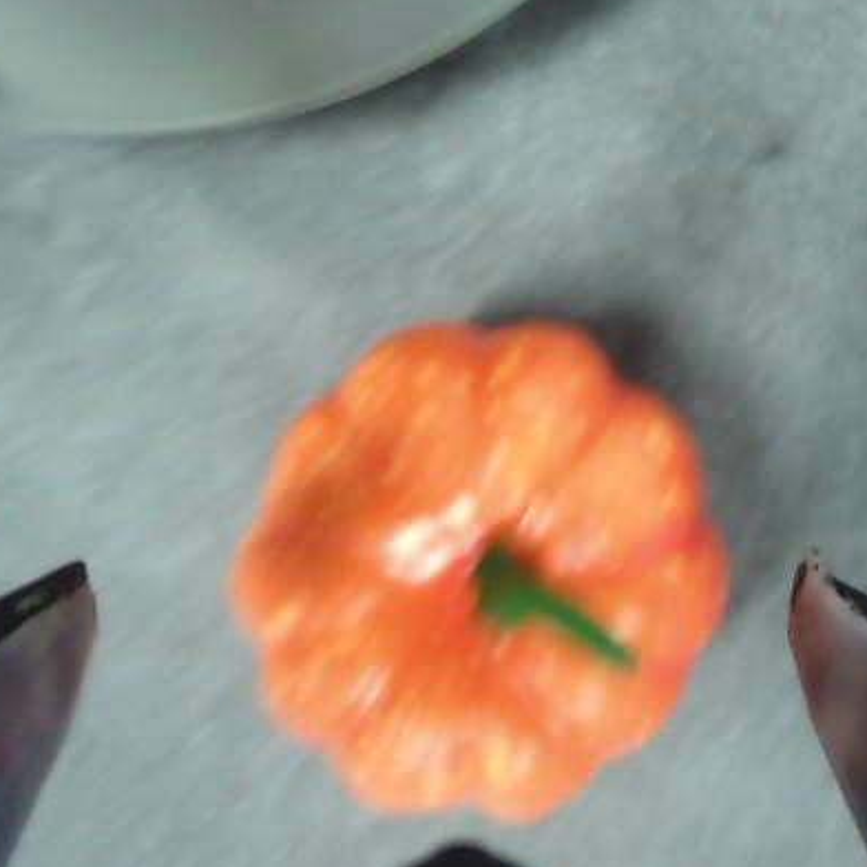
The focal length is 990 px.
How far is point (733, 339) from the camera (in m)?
0.201
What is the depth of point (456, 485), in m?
0.156
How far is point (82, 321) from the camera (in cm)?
22.1
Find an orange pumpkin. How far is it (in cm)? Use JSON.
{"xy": [481, 576], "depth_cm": 15.7}
